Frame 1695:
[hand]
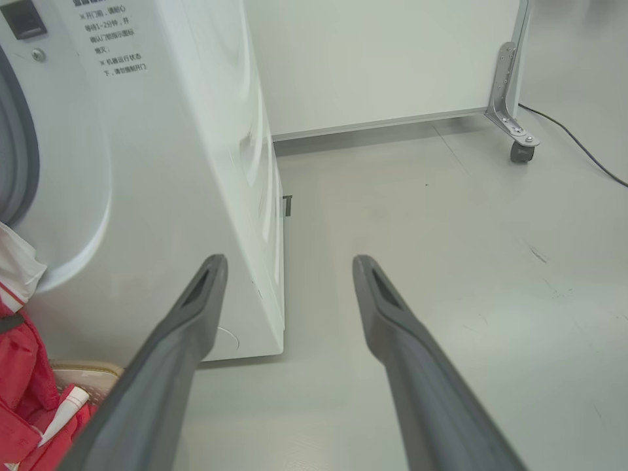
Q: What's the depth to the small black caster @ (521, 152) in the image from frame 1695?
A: 29.4 in
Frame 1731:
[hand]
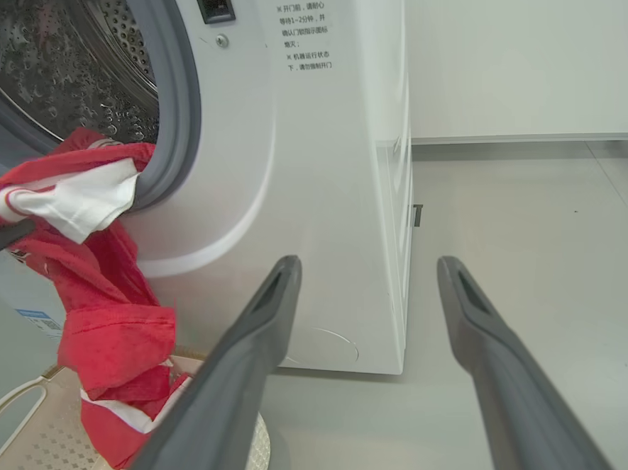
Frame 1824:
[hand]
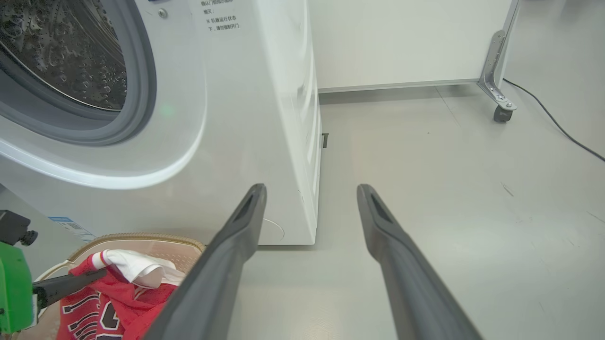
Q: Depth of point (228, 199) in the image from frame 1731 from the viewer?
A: 12.3 in
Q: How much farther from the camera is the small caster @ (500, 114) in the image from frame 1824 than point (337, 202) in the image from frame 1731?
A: 14.9 in
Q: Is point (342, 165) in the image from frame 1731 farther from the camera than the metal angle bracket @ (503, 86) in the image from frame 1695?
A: No
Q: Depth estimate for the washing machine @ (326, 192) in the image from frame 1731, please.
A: 10.5 in
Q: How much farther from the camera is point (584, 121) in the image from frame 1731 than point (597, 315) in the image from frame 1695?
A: 9.0 in
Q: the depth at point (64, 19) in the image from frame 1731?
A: 21.9 in
